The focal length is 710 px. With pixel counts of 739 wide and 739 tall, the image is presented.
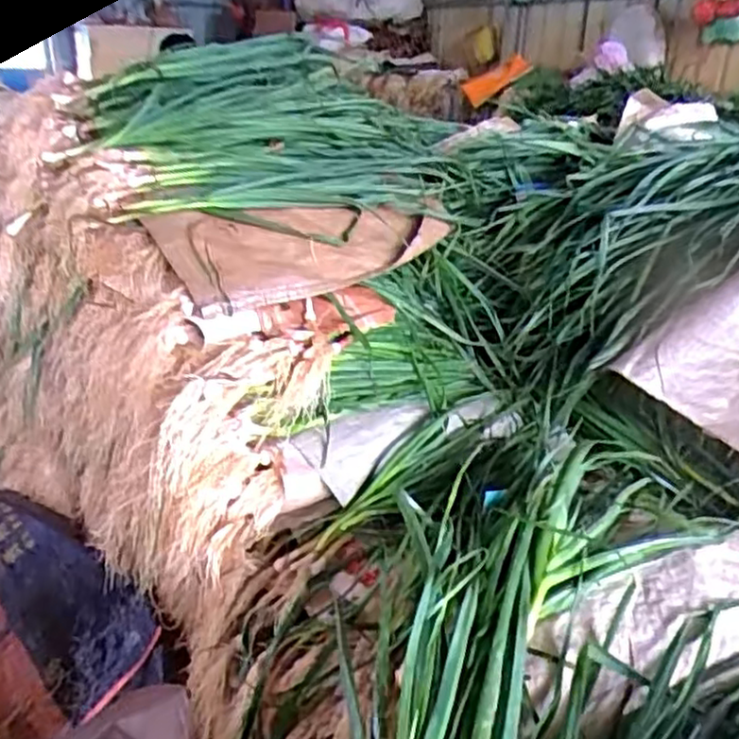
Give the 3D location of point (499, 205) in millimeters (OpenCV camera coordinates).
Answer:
(219, -276, 1198)

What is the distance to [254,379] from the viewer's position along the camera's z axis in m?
0.84

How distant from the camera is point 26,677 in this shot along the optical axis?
93.1 cm

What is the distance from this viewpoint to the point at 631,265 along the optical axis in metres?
1.05

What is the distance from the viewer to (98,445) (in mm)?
956

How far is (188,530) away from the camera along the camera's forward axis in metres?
0.79

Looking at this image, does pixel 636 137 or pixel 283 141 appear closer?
pixel 283 141

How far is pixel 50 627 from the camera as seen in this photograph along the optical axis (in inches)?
37.69

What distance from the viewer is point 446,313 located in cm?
118.2

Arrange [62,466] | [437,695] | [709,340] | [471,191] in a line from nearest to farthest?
[437,695]
[709,340]
[62,466]
[471,191]

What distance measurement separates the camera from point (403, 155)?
3.859ft

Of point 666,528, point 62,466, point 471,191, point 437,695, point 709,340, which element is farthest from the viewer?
point 471,191

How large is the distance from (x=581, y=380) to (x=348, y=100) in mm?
582

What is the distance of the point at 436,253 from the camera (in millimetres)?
1125

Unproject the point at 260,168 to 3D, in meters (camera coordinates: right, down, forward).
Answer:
(-0.157, -0.290, 1.027)

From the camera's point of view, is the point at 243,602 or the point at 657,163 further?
the point at 657,163

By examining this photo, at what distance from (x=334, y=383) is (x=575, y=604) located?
42.5cm

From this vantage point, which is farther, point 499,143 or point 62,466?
point 499,143

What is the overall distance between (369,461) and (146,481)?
263 mm

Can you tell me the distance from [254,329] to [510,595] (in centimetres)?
47.9

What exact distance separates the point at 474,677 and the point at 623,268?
706mm

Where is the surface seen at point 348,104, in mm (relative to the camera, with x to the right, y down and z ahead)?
(-34, -430, 1155)

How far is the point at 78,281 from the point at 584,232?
2.448ft
